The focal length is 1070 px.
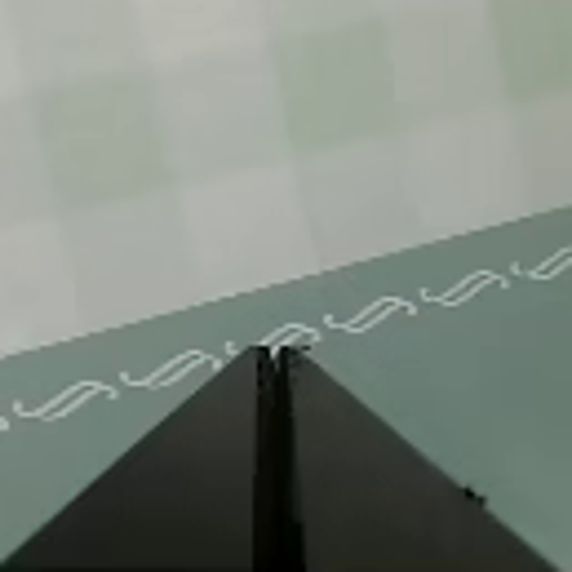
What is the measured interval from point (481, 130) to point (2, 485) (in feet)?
0.639

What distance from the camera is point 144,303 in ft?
1.121

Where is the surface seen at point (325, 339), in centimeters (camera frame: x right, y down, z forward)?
(1.3, 1.8, 35.7)

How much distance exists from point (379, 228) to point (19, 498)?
5.69 inches

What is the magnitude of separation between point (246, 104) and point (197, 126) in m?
0.017

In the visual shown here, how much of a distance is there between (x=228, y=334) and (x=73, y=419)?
0.056 m

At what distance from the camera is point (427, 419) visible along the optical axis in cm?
36.9

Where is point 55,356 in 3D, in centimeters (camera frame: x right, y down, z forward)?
(-7.2, 2.2, 33.7)

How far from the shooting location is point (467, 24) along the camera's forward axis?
1.165 feet

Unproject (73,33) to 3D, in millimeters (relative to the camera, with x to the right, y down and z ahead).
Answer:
(-66, -78, 326)

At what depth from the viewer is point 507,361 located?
0.374 m

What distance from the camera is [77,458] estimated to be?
1.125 ft

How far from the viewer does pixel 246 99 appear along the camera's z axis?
34.1cm

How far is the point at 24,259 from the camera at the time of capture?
331mm

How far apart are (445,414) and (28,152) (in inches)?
6.50

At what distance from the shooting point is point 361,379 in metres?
0.362

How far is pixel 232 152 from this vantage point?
0.342 m

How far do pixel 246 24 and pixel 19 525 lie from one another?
17.5 cm
